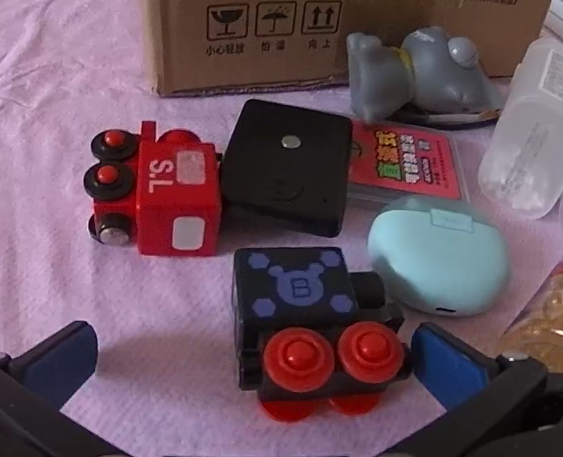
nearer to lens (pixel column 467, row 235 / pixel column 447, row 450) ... pixel column 447, row 450
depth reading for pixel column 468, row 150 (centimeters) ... 24.2
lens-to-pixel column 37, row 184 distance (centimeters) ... 19.3
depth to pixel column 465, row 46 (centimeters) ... 20.4
